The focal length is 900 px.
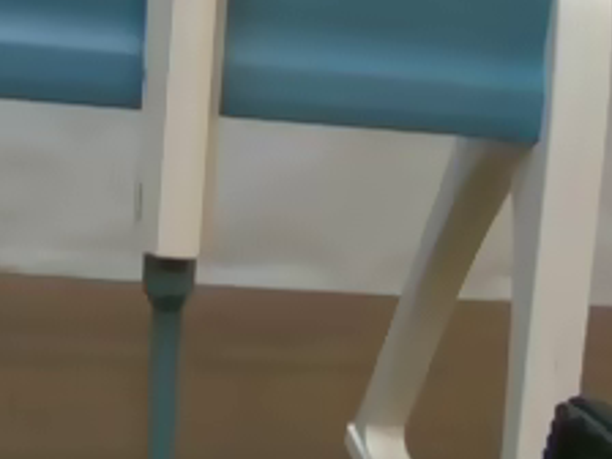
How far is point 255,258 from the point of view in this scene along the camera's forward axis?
64.4 centimetres

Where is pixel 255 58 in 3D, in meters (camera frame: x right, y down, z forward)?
(-0.017, -0.056, 0.295)

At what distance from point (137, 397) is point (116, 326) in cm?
7.7

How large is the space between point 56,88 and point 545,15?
164 millimetres

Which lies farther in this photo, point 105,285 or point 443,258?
point 105,285

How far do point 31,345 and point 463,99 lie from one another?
0.32 m

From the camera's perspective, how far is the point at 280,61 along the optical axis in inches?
11.69

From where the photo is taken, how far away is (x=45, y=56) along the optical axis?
0.902 ft

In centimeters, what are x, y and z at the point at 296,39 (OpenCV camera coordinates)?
(-0.4, -6.3, 29.7)

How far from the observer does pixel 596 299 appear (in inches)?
28.58

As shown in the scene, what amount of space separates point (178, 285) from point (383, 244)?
408 mm

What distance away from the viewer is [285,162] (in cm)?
62.3

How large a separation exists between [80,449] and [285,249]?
0.24m

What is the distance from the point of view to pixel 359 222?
65.3 cm

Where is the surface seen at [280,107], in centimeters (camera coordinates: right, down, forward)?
(-0.9, -4.1, 30.0)

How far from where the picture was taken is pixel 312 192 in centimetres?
63.6

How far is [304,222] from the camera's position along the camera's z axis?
643 millimetres

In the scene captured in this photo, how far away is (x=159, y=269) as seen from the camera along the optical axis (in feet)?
0.87

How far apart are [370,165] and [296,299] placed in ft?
0.35
